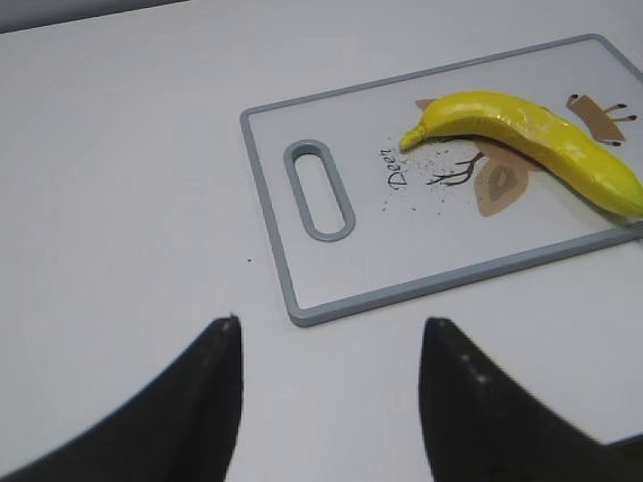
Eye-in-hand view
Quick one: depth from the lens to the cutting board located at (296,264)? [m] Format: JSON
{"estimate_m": 0.402}

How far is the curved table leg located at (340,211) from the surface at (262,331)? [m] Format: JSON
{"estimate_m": null}

